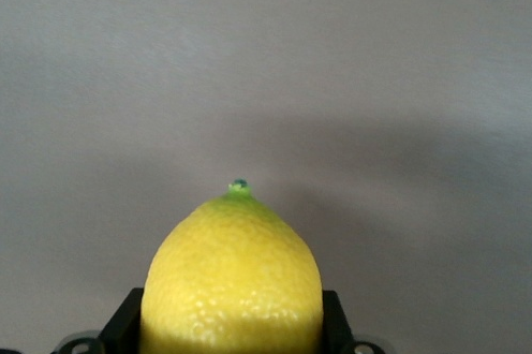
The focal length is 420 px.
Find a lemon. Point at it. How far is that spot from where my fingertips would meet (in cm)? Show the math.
Where the fingertips would meet: pixel (233, 320), depth ≈ 16.4 cm
Lemon: pixel (233, 306), depth ≈ 12.0 cm
Ahead = object depth - fingertip depth = 12.0 - 16.4 = -4.4 cm
Right of the fingertips ≈ 0.3 cm
Down from the fingertips ≈ -2.1 cm
Total distance = sqrt(ahead^2 + right^2 + down^2) = sqrt((-4.4)^2 + 0.3^2 + (-2.1)^2) = 4.9 cm
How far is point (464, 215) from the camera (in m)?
0.234
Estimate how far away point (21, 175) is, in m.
0.243
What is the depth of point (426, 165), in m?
0.231
